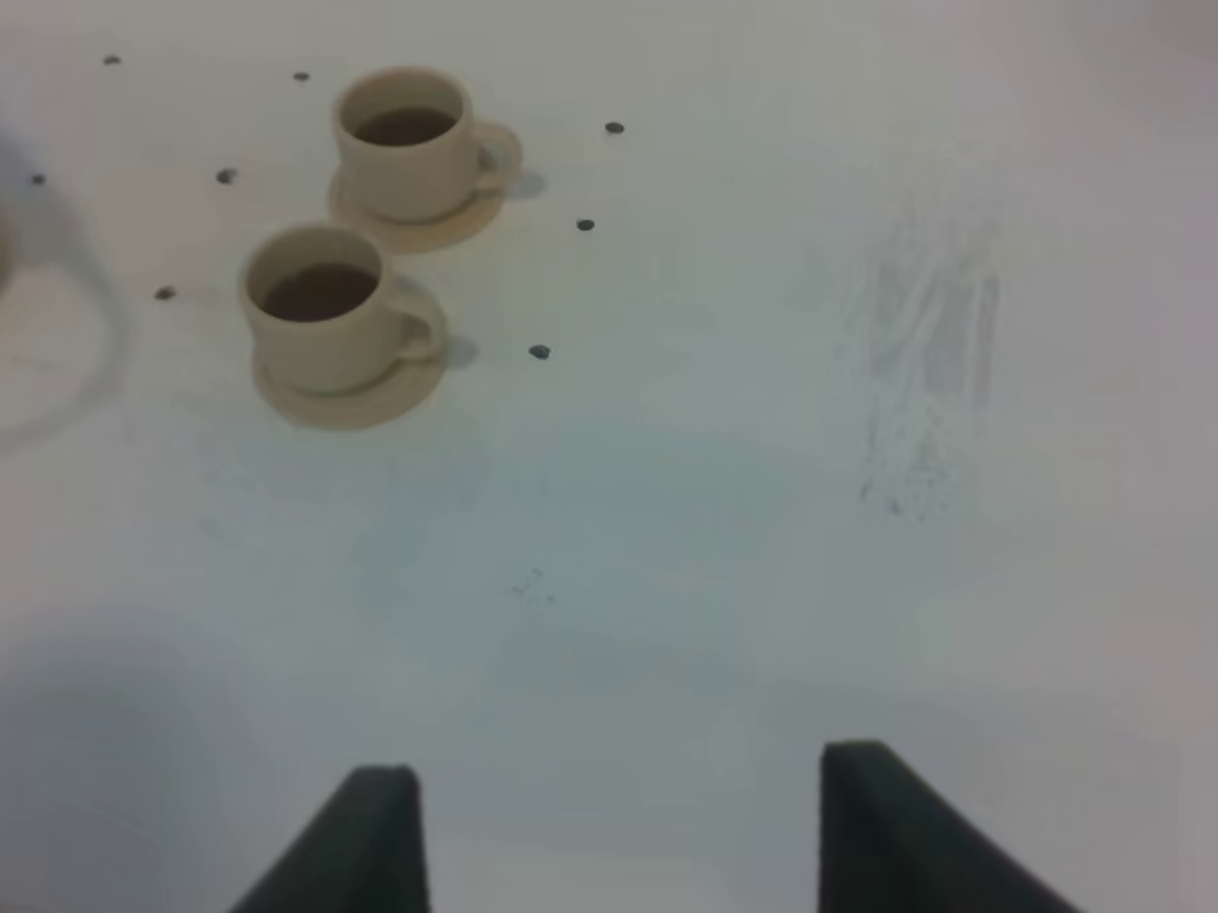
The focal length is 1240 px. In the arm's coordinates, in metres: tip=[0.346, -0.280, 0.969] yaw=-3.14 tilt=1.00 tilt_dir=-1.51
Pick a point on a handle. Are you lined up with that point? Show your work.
Handle: at (498, 134)
Going straight down, the gripper lands: below the picture
Error right in the picture ≈ -0.047 m
Error up in the picture ≈ 0.382 m
Picture right, in the arm's axes = (cos(yaw), sin(yaw)) = (cos(-3.14), sin(-3.14)) = (-1.000, -0.002)
Picture up, in the arm's axes = (-sin(yaw), cos(yaw)) = (0.002, -1.000)
Move = error right · picture right + error up · picture up = -0.047 · (-1.000, -0.002) + 0.382 · (0.002, -1.000) = (0.048, -0.382) m
Target = tip + move = (0.346, -0.280) + (0.048, -0.382) = (0.394, -0.662) m
Distance to move = √(0.048² + (-0.382)²) = 0.385 m
Lined up (within 0.02 m)? 0.385 ≥ 0.02, so no
